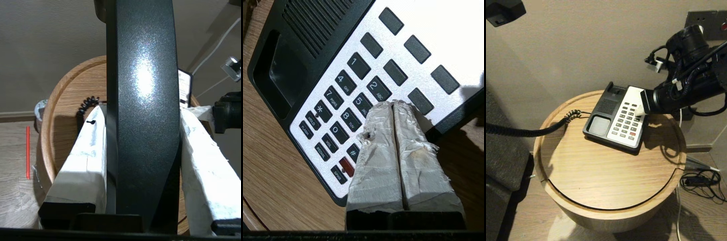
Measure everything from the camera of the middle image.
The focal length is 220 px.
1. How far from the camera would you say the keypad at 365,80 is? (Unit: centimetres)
12.9 centimetres
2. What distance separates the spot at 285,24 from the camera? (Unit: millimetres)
150 millimetres
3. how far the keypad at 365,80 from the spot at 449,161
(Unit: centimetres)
8.4 centimetres
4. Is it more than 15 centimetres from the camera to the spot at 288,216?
yes
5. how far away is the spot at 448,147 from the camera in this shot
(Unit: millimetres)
151 millimetres
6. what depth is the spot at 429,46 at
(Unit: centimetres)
10.7 centimetres
